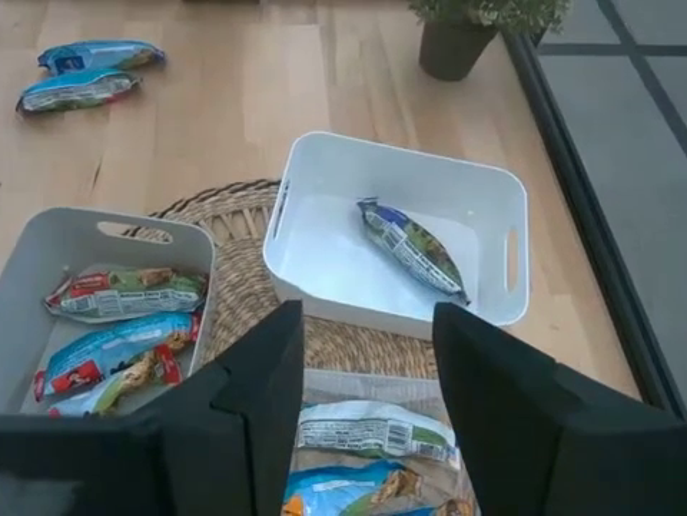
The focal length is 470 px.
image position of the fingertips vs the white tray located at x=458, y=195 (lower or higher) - lower
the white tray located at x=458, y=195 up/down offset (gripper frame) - down 1.5 in
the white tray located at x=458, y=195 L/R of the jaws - right
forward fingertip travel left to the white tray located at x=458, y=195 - 12.3 in
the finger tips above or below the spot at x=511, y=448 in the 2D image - above
